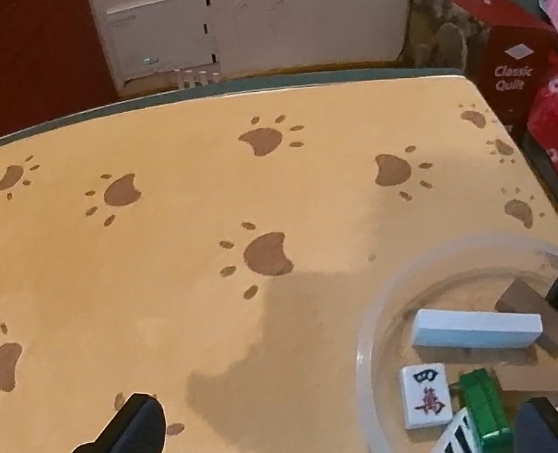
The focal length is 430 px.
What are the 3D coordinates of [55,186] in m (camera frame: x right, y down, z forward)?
(-0.240, -0.048, 0.421)

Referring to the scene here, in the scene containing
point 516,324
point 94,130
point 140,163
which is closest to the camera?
point 516,324

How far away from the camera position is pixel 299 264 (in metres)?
0.34

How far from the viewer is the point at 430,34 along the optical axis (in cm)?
137.6

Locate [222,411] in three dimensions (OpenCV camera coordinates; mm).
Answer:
(-40, 121, 267)

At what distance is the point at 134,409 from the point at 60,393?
0.24 metres

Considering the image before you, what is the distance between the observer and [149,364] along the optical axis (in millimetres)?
292

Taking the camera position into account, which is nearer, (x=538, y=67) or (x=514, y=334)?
(x=514, y=334)

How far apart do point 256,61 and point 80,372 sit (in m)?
1.62

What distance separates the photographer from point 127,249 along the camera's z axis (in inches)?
14.11

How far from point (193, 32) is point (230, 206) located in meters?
1.45

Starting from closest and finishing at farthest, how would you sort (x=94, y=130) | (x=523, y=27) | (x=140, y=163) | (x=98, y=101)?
(x=140, y=163) → (x=94, y=130) → (x=523, y=27) → (x=98, y=101)

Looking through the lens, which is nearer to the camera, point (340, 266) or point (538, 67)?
point (340, 266)

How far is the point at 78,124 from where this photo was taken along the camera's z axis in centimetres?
48.7

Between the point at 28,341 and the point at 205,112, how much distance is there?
29.7 cm

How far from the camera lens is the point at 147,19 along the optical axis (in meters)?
1.50

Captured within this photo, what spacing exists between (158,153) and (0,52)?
0.69m

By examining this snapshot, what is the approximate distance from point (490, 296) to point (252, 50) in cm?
159.1

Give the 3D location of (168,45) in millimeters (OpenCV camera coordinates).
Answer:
(-456, -732, 1603)

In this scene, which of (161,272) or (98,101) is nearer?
(161,272)

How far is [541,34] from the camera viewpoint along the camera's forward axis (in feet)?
3.53

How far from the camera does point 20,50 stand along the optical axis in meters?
0.87

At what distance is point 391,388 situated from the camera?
26.7 centimetres
